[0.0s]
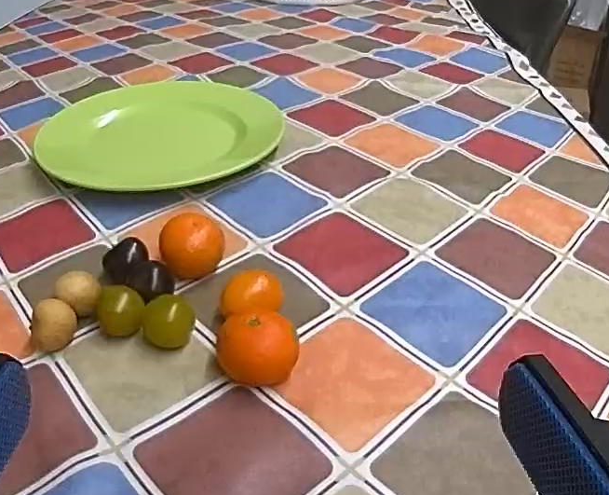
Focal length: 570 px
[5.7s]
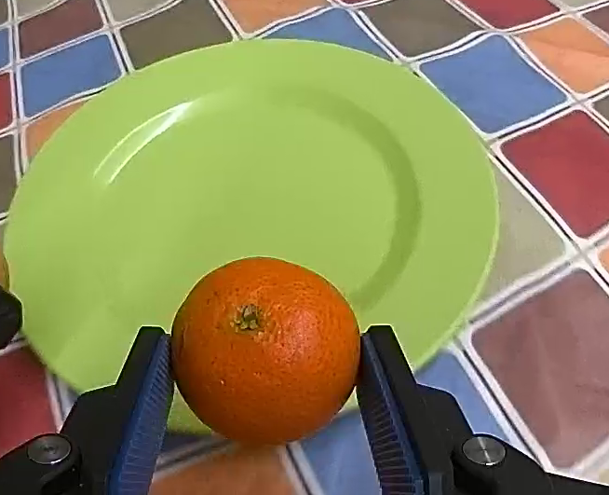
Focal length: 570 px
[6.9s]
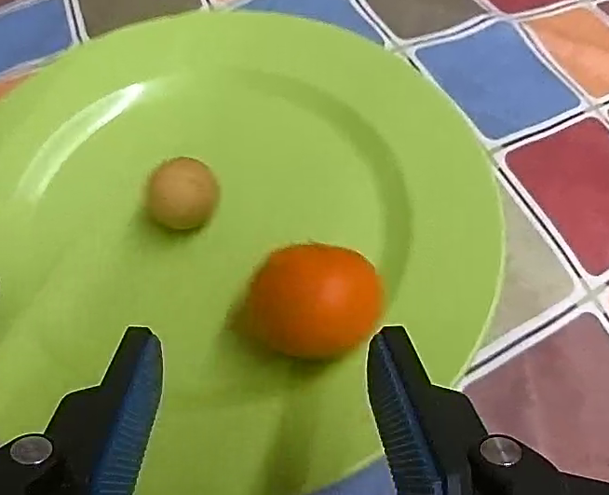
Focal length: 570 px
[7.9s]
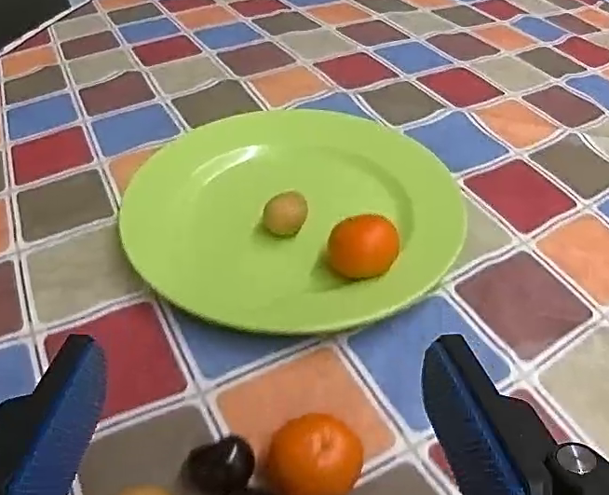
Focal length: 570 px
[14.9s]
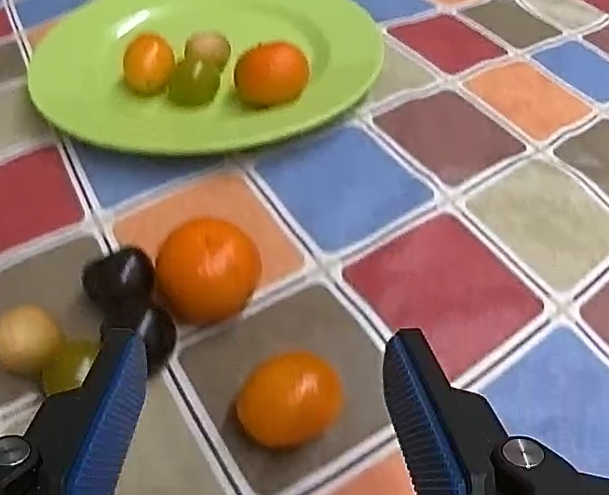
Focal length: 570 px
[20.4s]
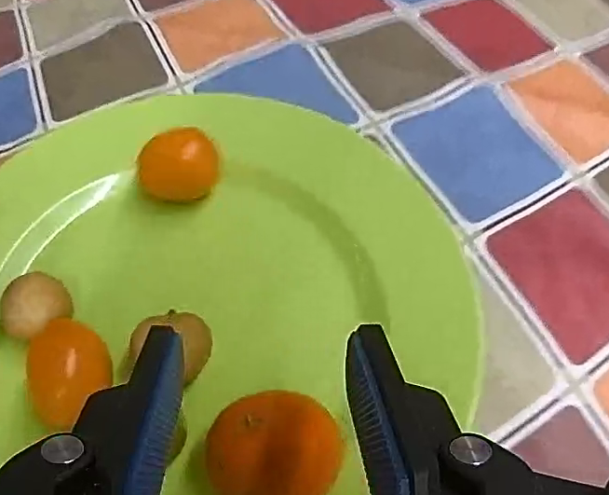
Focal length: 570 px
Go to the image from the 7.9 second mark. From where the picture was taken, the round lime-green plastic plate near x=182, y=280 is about 31.7 cm away.
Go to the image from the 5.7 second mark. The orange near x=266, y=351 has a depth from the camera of 10.8 cm.
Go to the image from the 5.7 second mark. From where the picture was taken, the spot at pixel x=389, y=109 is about 27.9 cm away.
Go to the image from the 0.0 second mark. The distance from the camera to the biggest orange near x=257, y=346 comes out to 26.8 cm.
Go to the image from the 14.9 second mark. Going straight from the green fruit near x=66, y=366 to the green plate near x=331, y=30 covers 26.9 cm.
